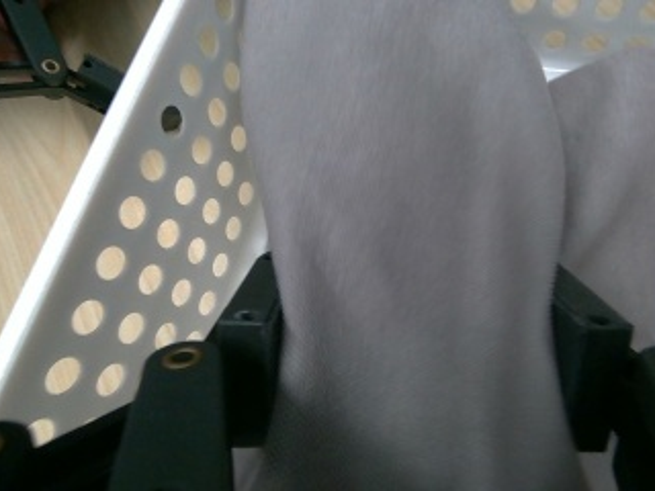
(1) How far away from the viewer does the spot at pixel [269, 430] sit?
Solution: about 0.079 m
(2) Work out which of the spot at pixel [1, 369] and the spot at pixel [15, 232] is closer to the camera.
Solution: the spot at pixel [1, 369]
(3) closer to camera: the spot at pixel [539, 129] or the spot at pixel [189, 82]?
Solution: the spot at pixel [539, 129]
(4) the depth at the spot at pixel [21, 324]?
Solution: about 0.098 m
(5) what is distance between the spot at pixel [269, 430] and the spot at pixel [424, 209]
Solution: about 0.052 m
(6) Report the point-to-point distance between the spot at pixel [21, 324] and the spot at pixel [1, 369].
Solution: about 0.009 m
